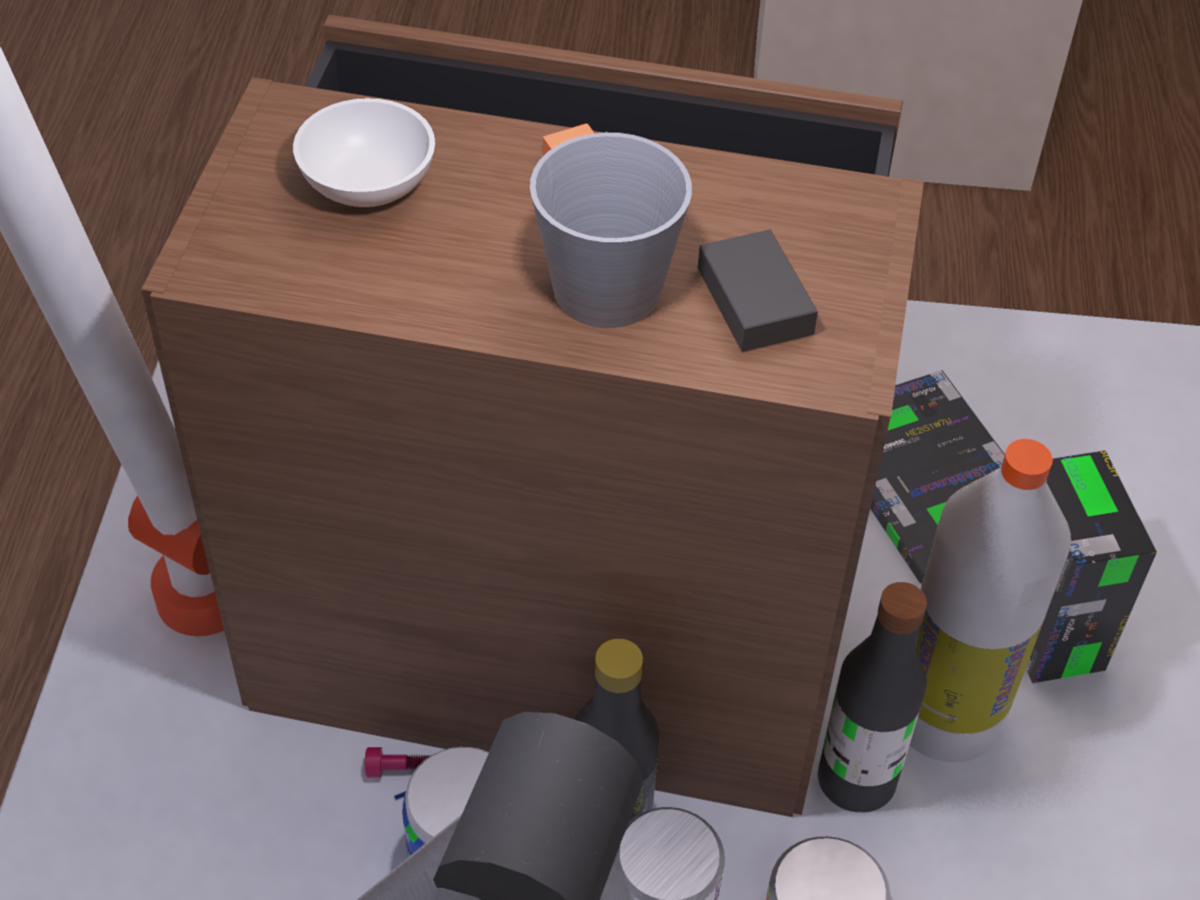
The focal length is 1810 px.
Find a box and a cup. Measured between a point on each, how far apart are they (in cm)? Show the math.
Box: at (757, 290), depth ≈ 102.7 cm
Cup: at (609, 205), depth ≈ 104.8 cm
Difference in the image plane ≈ 9.8 cm
Depth difference = 104.8 − 102.7 = 2.1 cm
Total distance = √(difference in the image plane² + depth difference²) = √(9.8² + 2.1²) = 10.0 cm
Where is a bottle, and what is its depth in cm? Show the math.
Position in the image: (876, 706)
Edges: (836, 686), (920, 707)
Apparent size = √((920 − 836)² + (707 − 686)²) = 87 px
Physical size ≈ 5.9 cm
Distance from the camera = focal length × physical size ÷ apparent size = 1810 × 5.9 ÷ 87 = 122.7 cm
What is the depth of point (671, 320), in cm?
103.9
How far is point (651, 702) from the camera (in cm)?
126.1
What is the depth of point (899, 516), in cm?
150.6
